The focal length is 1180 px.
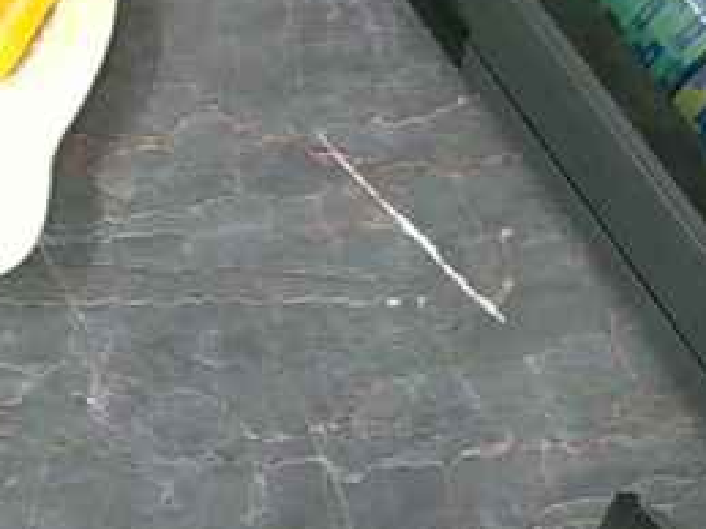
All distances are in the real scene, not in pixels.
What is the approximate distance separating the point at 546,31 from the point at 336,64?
7.0 cm

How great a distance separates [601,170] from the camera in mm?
277

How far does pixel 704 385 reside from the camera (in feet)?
0.921

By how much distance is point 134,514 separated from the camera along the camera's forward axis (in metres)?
0.270

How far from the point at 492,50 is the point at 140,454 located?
129mm

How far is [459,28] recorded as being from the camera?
0.305m

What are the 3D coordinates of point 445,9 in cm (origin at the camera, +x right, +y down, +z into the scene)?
(2.2, -6.2, 30.4)

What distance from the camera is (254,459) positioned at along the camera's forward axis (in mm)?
278

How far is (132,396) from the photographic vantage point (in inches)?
11.07

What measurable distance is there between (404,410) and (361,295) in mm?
31

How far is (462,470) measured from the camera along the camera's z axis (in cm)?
28.2

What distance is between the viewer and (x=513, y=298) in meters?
0.300

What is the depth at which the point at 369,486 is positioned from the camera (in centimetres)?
27.8

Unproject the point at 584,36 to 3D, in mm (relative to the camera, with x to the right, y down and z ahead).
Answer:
(50, -49, 268)

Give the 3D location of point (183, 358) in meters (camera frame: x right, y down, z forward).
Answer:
(-0.042, 0.023, 0.286)
